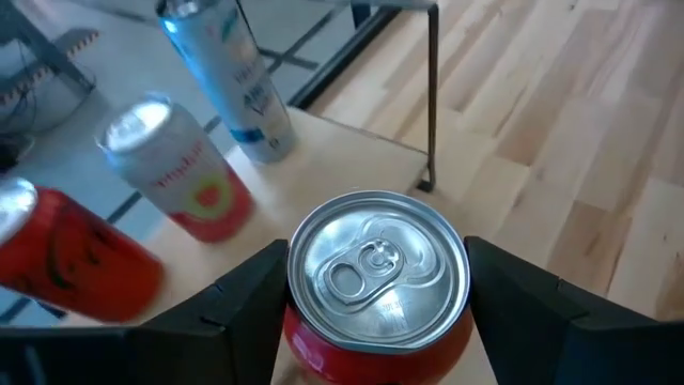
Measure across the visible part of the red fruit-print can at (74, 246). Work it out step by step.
Physical size ≈ 6.4 cm
Edges: (54, 304), (88, 211)
Apparent size = √((88 − 54)² + (304 − 211)²) = 99 px
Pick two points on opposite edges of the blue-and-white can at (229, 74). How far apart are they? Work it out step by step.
Physical size ≈ 5.3 cm
Edges: (204, 90), (259, 55)
Apparent size = √((259 − 204)² + (90 − 55)²) = 65 px
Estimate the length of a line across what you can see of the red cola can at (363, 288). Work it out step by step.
Physical size ≈ 4.9 cm
Edges: (291, 288), (468, 288)
Apparent size = 468 − 291 = 177 px
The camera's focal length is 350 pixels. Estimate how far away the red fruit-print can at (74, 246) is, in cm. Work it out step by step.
Depth = focal length × physical size ÷ apparent size = 350 × 6.4 ÷ 99 = 22.6 cm
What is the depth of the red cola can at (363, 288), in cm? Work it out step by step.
Depth = focal length × physical size ÷ apparent size = 350 × 4.9 ÷ 177 = 9.7 cm
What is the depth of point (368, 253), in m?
0.103
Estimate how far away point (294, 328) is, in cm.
9.9
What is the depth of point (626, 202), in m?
0.296
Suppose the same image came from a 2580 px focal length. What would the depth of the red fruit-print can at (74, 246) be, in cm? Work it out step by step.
Depth = focal length × physical size ÷ apparent size = 2580 × 6.4 ÷ 99 = 166.8 cm
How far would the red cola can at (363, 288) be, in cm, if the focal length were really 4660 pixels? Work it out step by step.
Depth = focal length × physical size ÷ apparent size = 4660 × 4.9 ÷ 177 = 129.0 cm
